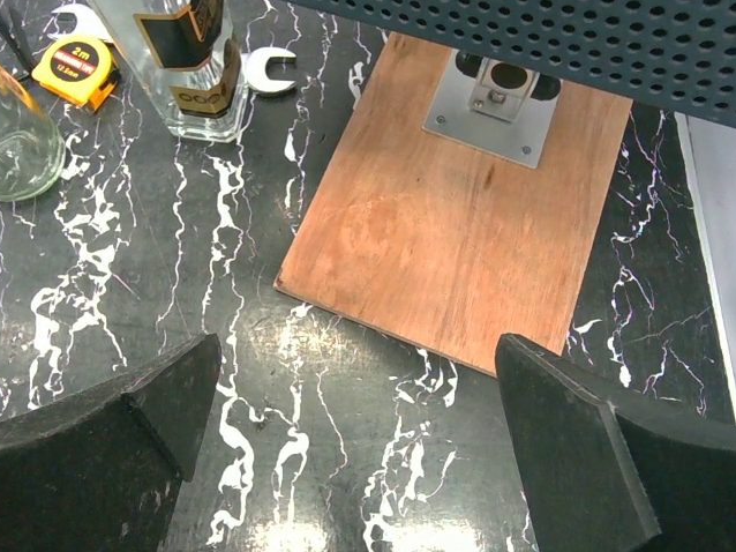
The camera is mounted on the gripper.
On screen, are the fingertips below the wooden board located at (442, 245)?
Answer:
Yes
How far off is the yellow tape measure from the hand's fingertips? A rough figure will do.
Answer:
Approximately 0.40 m
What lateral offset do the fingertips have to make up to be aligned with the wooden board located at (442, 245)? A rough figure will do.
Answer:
Right by 0.07 m
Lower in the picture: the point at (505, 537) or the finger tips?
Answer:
The point at (505, 537)
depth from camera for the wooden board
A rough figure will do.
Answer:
Approximately 0.39 m
